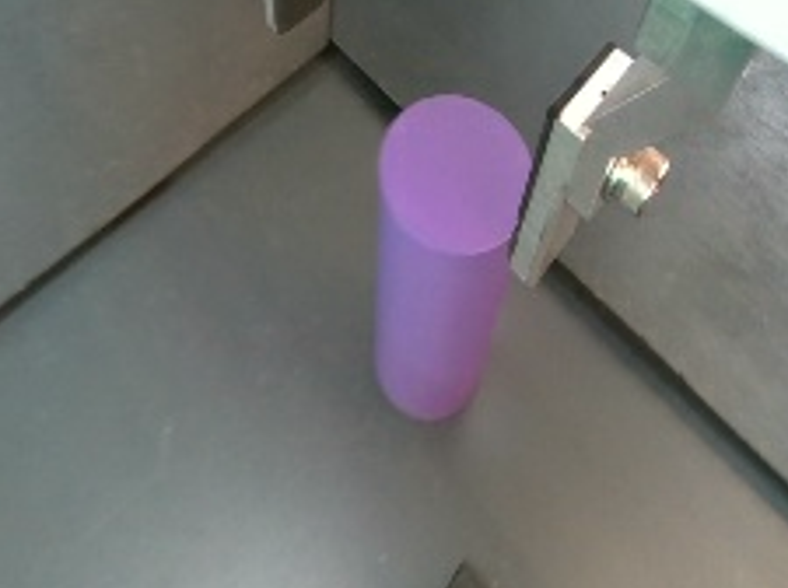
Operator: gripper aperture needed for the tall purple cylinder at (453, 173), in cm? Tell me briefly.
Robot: Width-wise, the tall purple cylinder at (453, 173) comes in at 4.1 cm.
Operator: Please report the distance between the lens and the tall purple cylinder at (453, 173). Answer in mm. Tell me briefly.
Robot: In this image, the depth of the tall purple cylinder at (453, 173) is roughly 175 mm.
